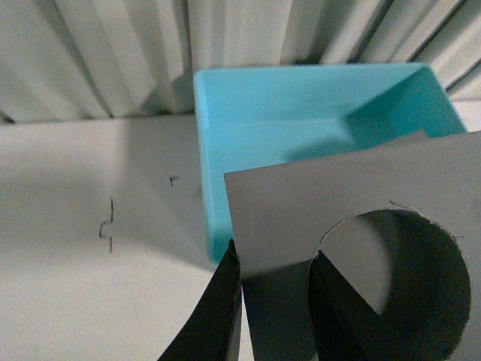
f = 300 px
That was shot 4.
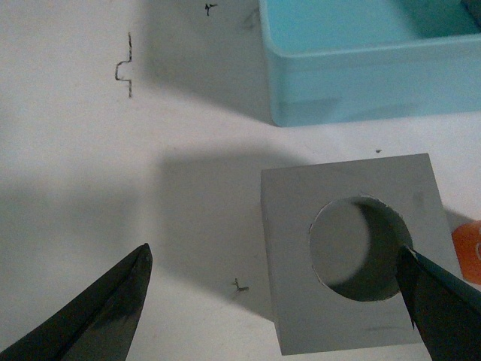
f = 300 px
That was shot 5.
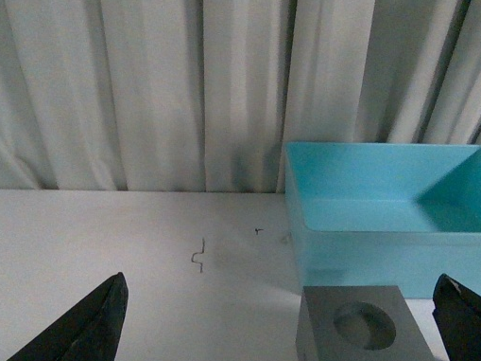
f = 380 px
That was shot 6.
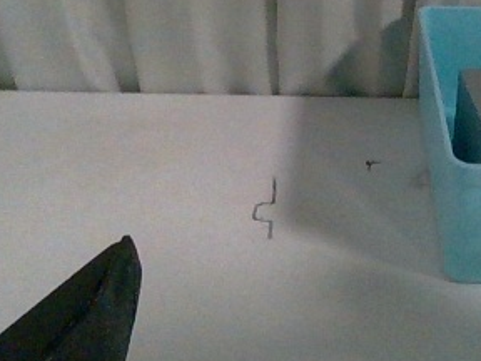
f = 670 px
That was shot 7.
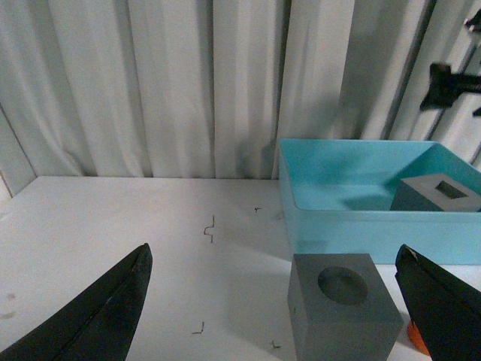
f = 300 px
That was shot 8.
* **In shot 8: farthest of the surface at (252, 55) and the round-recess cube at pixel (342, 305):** surface at (252, 55)
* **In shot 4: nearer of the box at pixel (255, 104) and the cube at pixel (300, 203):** cube
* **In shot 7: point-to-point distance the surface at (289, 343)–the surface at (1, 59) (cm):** 41.4
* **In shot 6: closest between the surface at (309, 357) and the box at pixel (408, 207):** surface at (309, 357)
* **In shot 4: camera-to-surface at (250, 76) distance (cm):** 36.4
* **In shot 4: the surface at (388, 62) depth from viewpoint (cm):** 39.4
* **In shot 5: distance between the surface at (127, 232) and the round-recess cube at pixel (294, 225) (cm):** 14.7
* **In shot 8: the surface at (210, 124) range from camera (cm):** 57.6
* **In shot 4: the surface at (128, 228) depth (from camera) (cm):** 36.6
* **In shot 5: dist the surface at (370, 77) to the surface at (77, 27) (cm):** 28.0
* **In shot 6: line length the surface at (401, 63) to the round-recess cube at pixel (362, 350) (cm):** 42.0
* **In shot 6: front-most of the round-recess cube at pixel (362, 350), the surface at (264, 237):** round-recess cube at pixel (362, 350)
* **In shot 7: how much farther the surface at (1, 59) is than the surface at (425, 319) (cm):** 24.0
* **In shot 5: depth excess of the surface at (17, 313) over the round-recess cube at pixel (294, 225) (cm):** 7.6
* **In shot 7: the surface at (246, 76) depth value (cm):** 63.4
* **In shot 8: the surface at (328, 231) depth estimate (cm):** 39.8
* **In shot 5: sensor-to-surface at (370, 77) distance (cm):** 17.5
